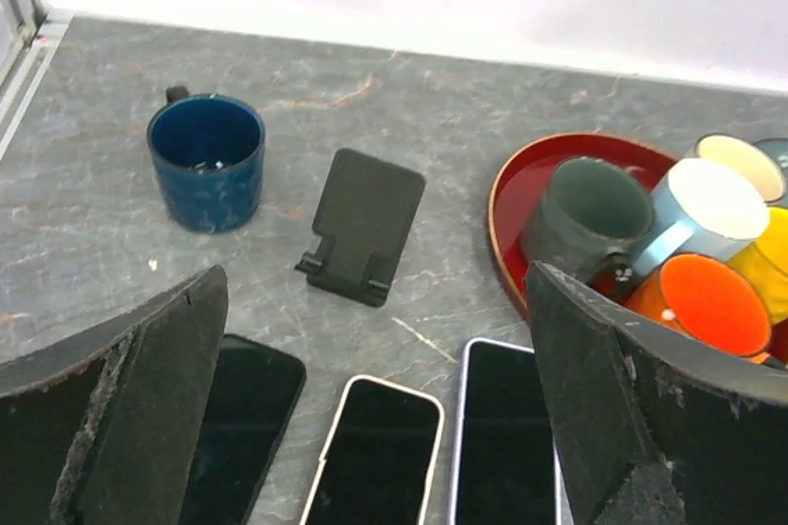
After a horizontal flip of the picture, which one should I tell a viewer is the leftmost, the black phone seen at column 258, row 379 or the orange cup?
the orange cup

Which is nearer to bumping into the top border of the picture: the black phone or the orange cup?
the orange cup

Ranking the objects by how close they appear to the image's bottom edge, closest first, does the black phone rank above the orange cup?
yes

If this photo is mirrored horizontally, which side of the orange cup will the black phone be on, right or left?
right

